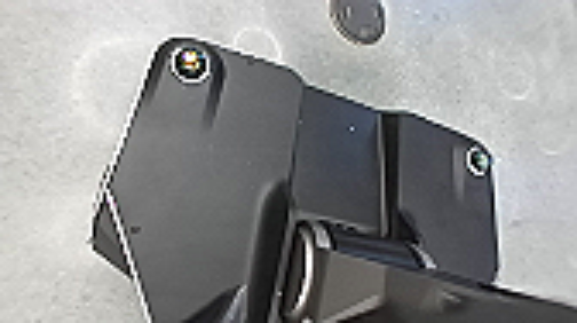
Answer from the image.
Q1. What's the distance from my viewpoint to the spot at (255,245)? Measure in centimeters. Leave out the unit.
A1. 39.9

Q2. What's the distance from my viewpoint to the spot at (135,252)? Measure in centimeters. Leave out the unit.
A2. 35.9

Q3. What's the distance from my viewpoint to the spot at (221,228)? Measure in centimeters. Leave out the unit.
A3. 39.5

